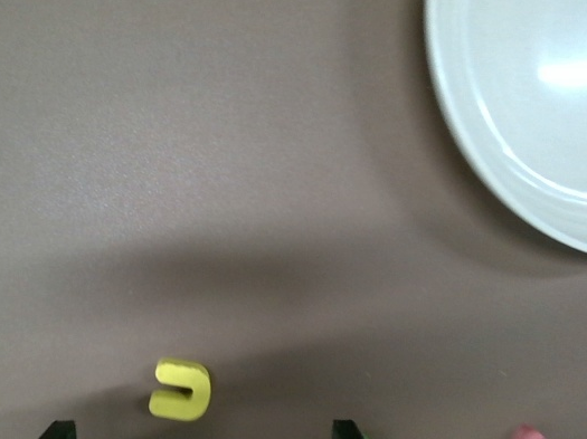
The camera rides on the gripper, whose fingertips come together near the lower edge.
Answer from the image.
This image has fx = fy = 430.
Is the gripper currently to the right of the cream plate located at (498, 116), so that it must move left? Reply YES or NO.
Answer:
NO
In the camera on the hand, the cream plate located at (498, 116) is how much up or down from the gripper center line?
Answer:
up: 123 millimeters
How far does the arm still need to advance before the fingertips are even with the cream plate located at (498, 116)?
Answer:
28 millimeters
